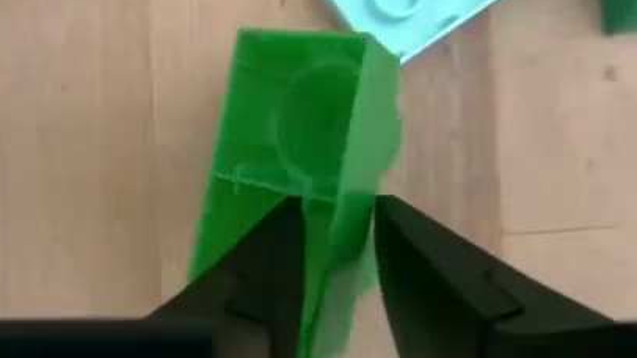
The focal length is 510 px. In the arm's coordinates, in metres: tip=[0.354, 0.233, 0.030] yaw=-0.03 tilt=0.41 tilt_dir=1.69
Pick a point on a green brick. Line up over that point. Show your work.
Green brick: at (309, 123)
Spot straight below the gripper: (337, 215)
Gap right in the picture: about -0.006 m
Gap up in the picture: about 0.020 m
Picture right, in the arm's axes = (cos(yaw), sin(yaw)) = (cos(-0.03), sin(-0.03)) = (1.000, -0.030)
Picture up, in the arm's axes = (-sin(yaw), cos(yaw)) = (0.030, 1.000)
Move = gap right * picture right + gap up * picture up = -0.006 * (1.000, -0.030) + 0.020 * (0.030, 1.000) = (-0.005, 0.020) m
Target = tip + move = (0.354, 0.233) + (-0.005, 0.020) = (0.349, 0.253) m
Distance to move = sqrt((-0.005)^2 + 0.020^2) = 0.021 m
Lined up to begin with (within 0.02 m)? 0.021 >= 0.02, so no
